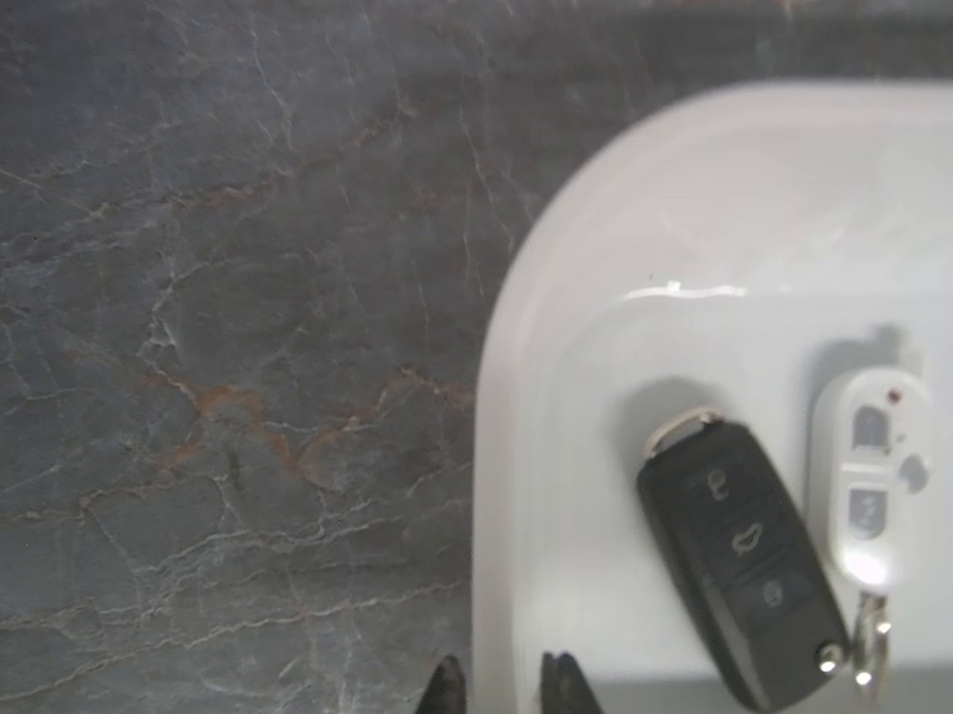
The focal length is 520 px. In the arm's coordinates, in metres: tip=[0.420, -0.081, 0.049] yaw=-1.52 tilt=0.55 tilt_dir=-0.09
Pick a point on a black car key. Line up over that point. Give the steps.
Black car key: at (719, 505)
Spot straight below the gripper: (503, 676)
Error right in the image ≈ 0.055 m
Error up in the image ≈ 0.025 m
Image right, in the arm's axes = (cos(yaw), sin(yaw)) = (cos(-1.52), sin(-1.52)) = (0.051, -0.999)
Image up, in the arm's axes = (-sin(yaw), cos(yaw)) = (0.999, 0.051)
Move = error right × image right + error up × image up = 0.055 × (0.051, -0.999) + 0.025 × (0.999, 0.051) = (0.028, -0.054) m
New position = tip + move = (0.420, -0.081) + (0.028, -0.054) = (0.448, -0.135) m
Distance to move = √(0.028² + (-0.054)²) = 0.061 m
Lined up before moving (within 0.02 m)? 0.061 ≥ 0.02, so no
